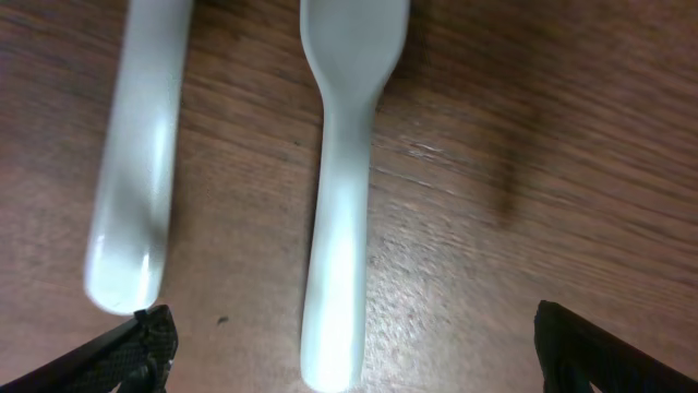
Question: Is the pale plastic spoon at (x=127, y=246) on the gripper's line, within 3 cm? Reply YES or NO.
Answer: NO

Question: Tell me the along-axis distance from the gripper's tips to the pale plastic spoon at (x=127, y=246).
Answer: Approximately 1.6 cm

